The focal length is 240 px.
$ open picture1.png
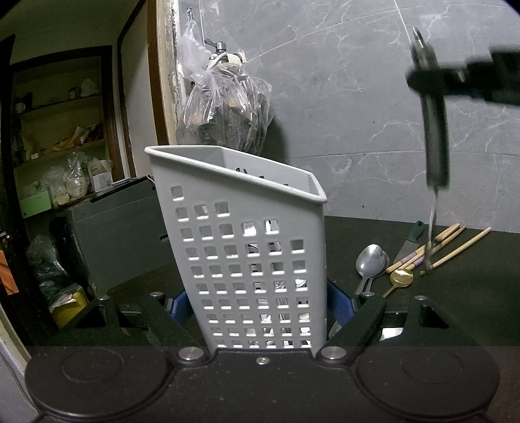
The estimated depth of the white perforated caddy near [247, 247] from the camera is 4.0 inches.
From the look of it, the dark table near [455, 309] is 6.9 inches from the camera.
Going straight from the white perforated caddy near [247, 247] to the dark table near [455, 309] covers 8.8 inches.
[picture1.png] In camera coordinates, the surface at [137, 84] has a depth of 46.3 inches.
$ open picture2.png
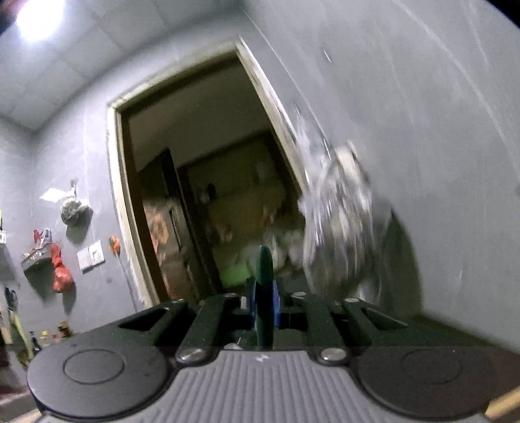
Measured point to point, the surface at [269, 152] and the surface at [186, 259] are 46.8 inches apart.
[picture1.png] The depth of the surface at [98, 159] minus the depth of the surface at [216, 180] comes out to 53.1 inches.
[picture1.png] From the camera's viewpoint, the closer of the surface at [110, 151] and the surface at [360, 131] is the surface at [360, 131].
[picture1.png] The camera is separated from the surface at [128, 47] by 45.4 inches.
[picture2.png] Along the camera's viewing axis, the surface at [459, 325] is 12.5 inches out.
